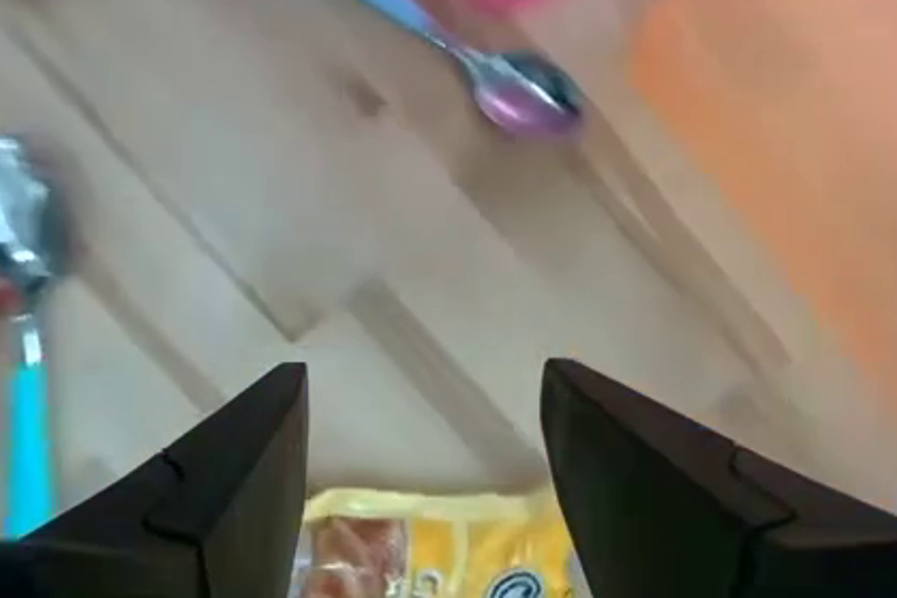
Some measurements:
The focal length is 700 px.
Drawing a vertical line through the noodle packet at pixel (431, 575), how many of the metal spoon at pixel (13, 200) and the noodle packet at pixel (431, 575) lie strictly to its right in the picture: none or one?
(a) one (b) none

(b)

Is the metal spoon at pixel (13, 200) the wrong answer to 'which is more to the left in this image, the metal spoon at pixel (13, 200) or the noodle packet at pixel (431, 575)?'
(a) yes (b) no

(b)

